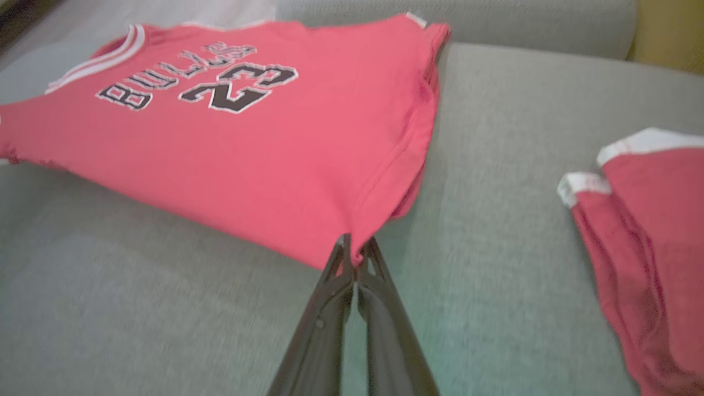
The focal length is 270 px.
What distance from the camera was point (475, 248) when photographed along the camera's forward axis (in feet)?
0.541

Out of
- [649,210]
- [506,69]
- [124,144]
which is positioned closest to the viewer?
[649,210]

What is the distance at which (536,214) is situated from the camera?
0.560 feet

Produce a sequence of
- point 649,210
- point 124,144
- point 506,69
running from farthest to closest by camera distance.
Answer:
point 506,69, point 124,144, point 649,210

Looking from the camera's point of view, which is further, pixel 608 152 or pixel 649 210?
pixel 608 152

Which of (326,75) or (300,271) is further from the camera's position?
(326,75)

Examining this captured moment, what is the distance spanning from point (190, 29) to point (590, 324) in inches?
18.30

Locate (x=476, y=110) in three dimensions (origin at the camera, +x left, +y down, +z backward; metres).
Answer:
(-0.100, -0.089, -0.217)

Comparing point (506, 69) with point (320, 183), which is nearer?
point (320, 183)

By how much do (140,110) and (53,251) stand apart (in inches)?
5.14

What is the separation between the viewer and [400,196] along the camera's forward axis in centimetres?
14.4

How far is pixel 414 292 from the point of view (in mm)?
158

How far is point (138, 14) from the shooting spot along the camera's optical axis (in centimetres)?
117.4

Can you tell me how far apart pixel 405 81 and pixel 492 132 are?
0.078 m

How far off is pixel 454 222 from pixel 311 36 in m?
0.248

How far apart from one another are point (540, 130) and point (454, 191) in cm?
9.0

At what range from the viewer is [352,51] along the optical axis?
9.96 inches

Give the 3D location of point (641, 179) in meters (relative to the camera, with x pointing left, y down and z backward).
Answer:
(-0.169, -0.024, -0.150)

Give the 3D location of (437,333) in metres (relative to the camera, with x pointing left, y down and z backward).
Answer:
(-0.047, 0.063, -0.149)

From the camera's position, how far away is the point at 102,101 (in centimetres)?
23.0

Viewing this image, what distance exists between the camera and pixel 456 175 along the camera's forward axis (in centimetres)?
18.8

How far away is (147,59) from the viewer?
277 mm

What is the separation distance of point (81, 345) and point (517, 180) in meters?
0.313
